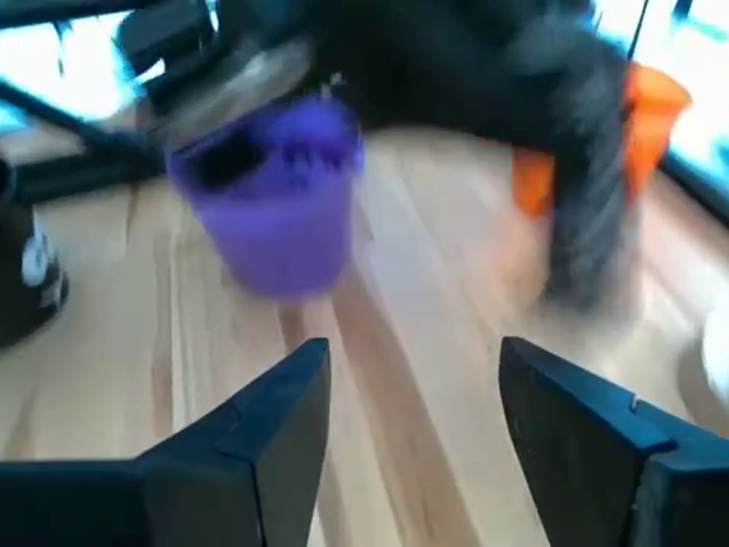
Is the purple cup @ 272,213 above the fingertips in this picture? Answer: Yes.
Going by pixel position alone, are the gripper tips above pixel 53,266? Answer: No.
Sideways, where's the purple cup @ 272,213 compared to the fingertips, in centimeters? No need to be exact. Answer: About 8cm left.
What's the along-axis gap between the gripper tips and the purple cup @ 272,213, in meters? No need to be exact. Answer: 0.24m more.
